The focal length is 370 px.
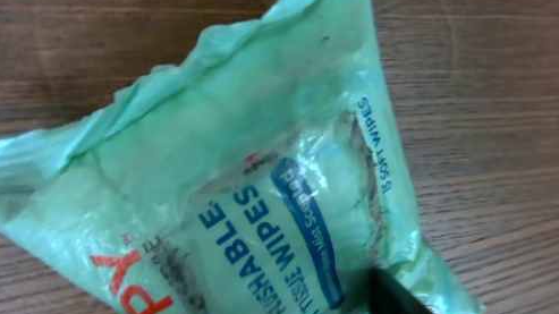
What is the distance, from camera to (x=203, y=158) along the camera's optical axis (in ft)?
0.23

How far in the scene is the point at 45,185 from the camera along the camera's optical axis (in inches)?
2.45

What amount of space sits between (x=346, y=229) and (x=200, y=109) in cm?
4.0

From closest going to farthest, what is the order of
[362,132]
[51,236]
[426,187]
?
[51,236], [362,132], [426,187]

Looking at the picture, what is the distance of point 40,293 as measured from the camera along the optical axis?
88mm

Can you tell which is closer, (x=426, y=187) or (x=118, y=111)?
(x=118, y=111)

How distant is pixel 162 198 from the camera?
66 mm

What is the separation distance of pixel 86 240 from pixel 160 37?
45mm

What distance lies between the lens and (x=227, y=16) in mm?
84

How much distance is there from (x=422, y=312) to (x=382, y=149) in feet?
0.12

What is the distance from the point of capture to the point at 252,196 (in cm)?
6.9

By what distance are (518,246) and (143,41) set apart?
0.483 ft

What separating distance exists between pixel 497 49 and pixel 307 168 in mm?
79

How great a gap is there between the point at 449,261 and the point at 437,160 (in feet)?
0.13

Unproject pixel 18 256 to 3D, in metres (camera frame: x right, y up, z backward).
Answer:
(-0.060, -0.023, -0.084)

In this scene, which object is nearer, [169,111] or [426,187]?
[169,111]

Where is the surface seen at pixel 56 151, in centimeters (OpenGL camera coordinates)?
(-3.8, 0.1, -6.3)

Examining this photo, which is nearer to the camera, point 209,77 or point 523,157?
point 209,77

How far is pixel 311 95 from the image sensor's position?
0.08m

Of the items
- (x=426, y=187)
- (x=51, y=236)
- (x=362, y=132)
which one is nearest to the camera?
(x=51, y=236)

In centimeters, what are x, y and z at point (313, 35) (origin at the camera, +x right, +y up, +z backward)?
(0.7, 2.6, -7.9)

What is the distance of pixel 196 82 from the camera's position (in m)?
0.07

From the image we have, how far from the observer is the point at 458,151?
4.57 inches
